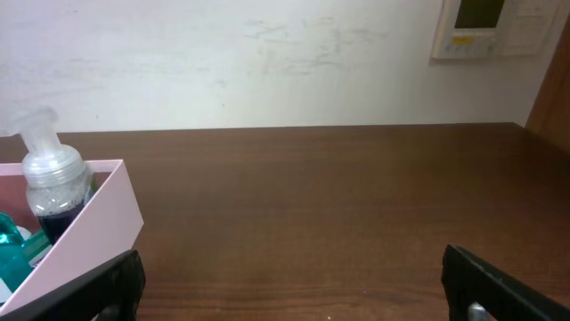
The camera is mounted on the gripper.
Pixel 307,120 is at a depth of 62.9 centimeters.
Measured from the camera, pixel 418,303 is 26.7 centimeters away.
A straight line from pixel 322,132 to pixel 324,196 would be 22.4 centimeters long.
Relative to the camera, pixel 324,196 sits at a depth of 41.2 centimeters.
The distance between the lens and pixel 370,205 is 39.3 centimeters.
